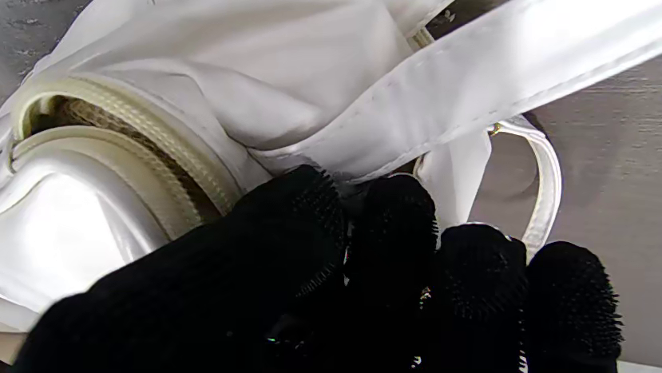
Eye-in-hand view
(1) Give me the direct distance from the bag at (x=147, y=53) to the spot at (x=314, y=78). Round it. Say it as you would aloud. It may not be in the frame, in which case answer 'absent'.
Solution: Five centimetres
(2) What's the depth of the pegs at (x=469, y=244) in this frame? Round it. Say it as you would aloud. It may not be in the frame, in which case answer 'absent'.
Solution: absent
